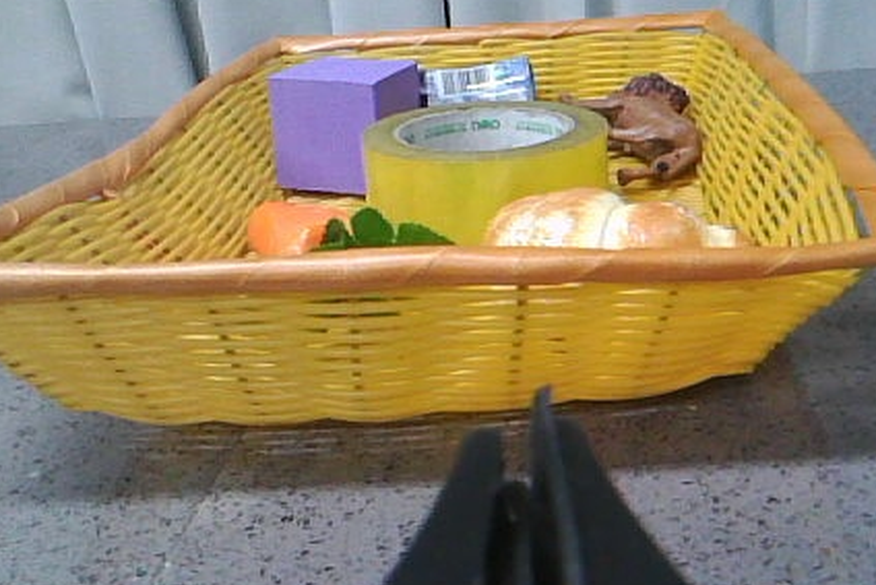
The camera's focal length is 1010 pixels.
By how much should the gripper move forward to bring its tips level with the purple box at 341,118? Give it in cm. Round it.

40 cm

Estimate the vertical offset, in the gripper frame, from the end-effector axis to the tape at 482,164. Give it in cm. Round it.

down by 5 cm

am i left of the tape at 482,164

no

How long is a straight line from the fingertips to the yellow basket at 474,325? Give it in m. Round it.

0.16 m

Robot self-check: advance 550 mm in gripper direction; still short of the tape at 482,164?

no

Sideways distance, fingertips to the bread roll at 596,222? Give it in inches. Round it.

right by 1 in

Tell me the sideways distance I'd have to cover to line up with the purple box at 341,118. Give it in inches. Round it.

left by 3 in

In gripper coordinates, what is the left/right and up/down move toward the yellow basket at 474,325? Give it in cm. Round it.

left by 1 cm, then down by 5 cm

